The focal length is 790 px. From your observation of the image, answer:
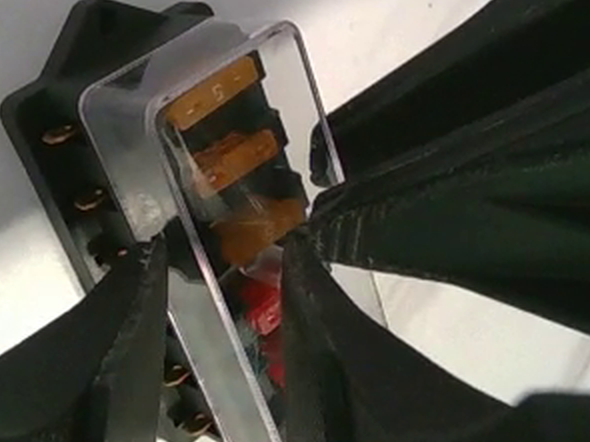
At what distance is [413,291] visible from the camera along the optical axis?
0.25 metres

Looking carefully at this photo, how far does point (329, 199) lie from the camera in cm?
14.8

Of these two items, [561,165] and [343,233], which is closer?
[561,165]

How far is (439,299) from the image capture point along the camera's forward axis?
0.27 meters

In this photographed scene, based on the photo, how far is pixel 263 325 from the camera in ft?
0.51

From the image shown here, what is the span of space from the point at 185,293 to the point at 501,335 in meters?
0.17

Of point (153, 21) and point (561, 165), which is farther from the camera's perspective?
point (153, 21)

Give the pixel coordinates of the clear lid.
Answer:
[201,83]

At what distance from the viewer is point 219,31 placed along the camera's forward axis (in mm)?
150

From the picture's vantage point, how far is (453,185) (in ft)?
0.43

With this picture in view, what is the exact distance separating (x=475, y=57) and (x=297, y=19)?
0.07 metres

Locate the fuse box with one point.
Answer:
[83,63]

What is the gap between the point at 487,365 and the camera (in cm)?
29.3

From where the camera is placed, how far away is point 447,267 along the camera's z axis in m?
0.15

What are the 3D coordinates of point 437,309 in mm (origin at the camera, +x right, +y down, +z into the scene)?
(46, 28, 265)

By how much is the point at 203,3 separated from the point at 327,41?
44mm

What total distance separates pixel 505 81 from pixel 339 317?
0.196ft

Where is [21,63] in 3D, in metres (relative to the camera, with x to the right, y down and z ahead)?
(-0.055, -0.032, 0.152)
